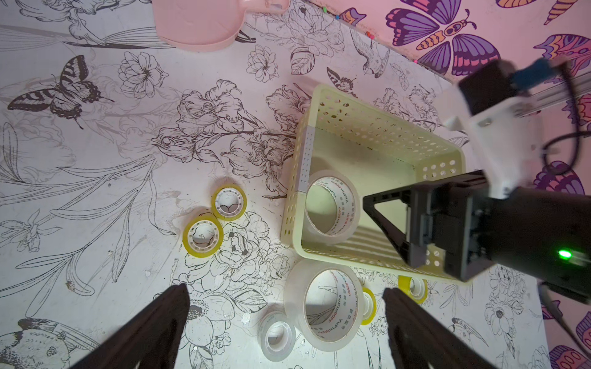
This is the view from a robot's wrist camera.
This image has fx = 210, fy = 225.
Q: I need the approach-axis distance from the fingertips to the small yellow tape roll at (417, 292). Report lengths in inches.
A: 6.9 inches
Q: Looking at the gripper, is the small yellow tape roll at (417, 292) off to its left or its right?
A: right
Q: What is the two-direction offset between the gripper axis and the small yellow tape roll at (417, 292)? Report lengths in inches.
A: 9.1 inches right, 9.3 inches down
